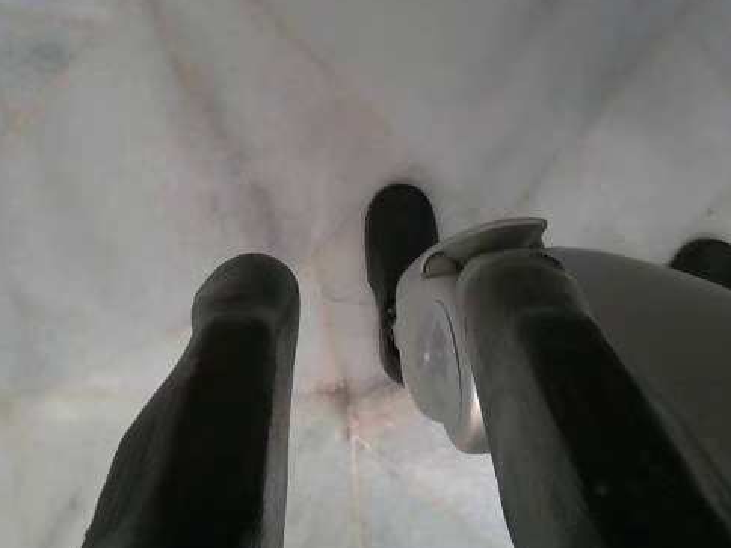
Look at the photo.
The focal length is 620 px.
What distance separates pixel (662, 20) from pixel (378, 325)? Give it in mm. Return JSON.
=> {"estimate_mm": 386}
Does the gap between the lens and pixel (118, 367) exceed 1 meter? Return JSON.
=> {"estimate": false}
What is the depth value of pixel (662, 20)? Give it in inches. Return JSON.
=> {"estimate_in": 22.1}
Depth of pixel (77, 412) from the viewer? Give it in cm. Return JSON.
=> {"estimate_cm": 62.2}
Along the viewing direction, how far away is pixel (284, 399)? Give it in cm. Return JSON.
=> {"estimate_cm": 8.0}
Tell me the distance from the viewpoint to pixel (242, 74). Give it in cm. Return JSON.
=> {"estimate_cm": 56.9}
